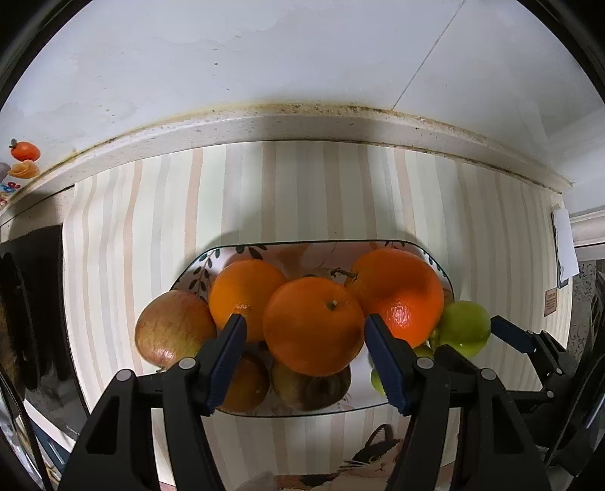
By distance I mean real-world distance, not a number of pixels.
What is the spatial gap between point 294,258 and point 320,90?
0.494ft

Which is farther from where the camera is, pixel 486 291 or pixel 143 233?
pixel 486 291

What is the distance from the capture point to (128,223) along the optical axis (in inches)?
7.98

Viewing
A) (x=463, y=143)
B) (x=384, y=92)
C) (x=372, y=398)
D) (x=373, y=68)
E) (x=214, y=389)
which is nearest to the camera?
(x=214, y=389)

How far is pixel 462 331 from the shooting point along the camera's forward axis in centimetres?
14.6

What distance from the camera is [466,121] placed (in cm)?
17.8

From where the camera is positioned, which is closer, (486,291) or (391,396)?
(391,396)

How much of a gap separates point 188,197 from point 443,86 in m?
0.268

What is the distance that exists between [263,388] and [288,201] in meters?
0.167

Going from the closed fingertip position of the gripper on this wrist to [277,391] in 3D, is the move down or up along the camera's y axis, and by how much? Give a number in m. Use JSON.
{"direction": "down", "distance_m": 0.066}

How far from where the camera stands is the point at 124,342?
0.192 meters

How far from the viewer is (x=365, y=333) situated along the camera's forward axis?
4.24 inches

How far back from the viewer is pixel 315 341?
0.380ft

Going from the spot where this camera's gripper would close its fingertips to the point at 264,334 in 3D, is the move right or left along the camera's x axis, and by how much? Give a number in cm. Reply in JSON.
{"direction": "left", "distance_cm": 2.2}

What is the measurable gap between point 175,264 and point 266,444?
0.220 meters

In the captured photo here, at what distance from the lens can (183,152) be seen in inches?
8.38

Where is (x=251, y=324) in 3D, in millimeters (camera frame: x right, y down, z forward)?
(-36, 47, 151)

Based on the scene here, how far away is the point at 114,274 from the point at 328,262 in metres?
0.236

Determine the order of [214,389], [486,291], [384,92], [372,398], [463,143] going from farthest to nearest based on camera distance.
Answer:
[486,291], [463,143], [372,398], [384,92], [214,389]

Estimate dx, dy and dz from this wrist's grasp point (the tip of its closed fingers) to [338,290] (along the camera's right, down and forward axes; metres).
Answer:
(0.021, -0.015, 0.001)

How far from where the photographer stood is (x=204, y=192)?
212mm

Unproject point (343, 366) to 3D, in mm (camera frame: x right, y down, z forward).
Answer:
(23, 64, 122)

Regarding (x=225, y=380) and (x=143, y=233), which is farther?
(x=143, y=233)

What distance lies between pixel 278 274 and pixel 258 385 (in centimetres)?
8.7

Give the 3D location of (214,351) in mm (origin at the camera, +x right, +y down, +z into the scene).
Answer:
(-35, 37, 80)

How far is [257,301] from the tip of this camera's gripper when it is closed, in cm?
3.8

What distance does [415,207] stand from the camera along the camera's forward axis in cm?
22.7
